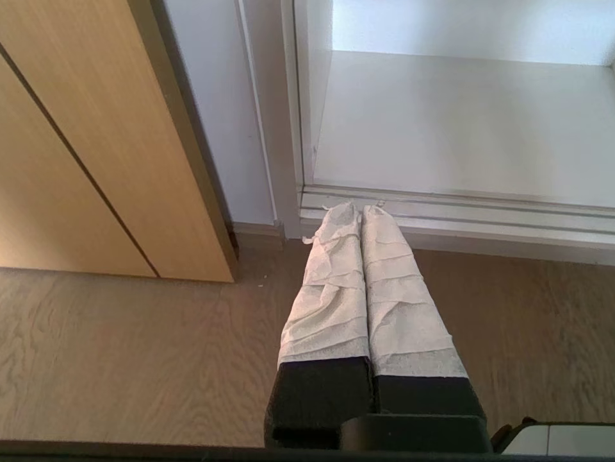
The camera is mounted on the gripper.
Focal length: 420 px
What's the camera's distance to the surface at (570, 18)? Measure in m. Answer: 1.022 metres
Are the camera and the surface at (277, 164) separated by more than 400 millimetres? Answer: Yep
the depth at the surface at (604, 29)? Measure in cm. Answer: 103.1 centimetres
